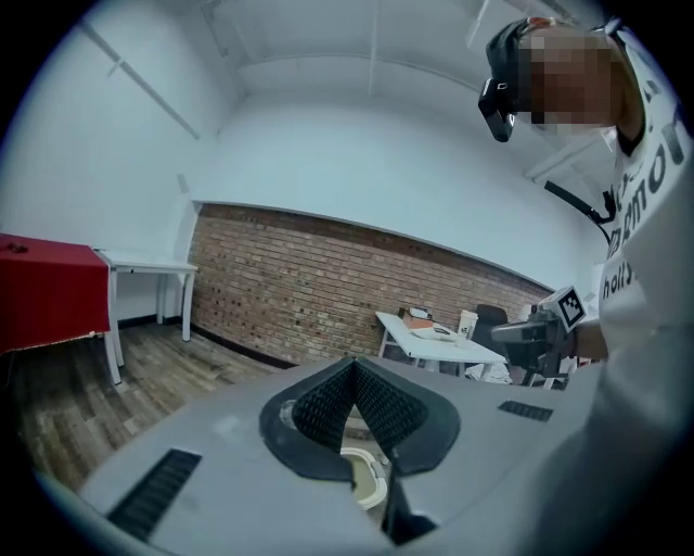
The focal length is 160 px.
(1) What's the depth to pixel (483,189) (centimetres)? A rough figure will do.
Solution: 129 cm
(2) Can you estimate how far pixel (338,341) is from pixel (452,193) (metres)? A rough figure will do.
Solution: 1.71 m
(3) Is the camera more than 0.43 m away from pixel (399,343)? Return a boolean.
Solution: true
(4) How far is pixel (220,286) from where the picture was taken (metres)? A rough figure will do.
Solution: 1.37 m
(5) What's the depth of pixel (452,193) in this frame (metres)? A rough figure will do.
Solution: 1.29 m
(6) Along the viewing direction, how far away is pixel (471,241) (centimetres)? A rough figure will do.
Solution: 129 cm
